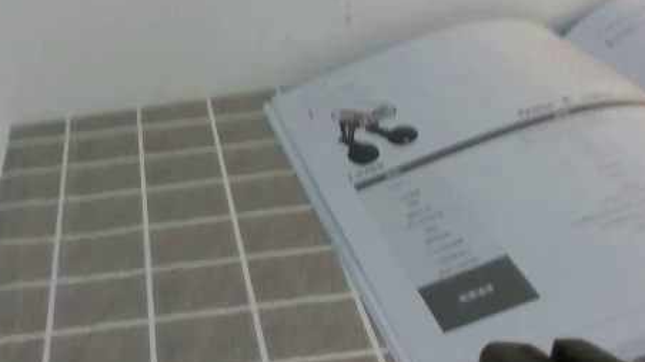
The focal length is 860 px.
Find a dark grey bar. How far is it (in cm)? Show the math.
Pixel: (495, 287)
Edges: (431, 310), (523, 276)
Span in pixels = sqrt((523 - 431)^2 + (310 - 276)^2) = 98 px
True span: about 4.3 cm
Distance = focal length * true span / span in pixels = 860 * 4.3 / 98 = 37.7 cm
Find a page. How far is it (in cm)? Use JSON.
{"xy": [622, 33], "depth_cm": 57.6}
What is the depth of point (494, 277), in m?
0.393
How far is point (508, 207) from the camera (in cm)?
42.5
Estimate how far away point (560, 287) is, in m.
0.376
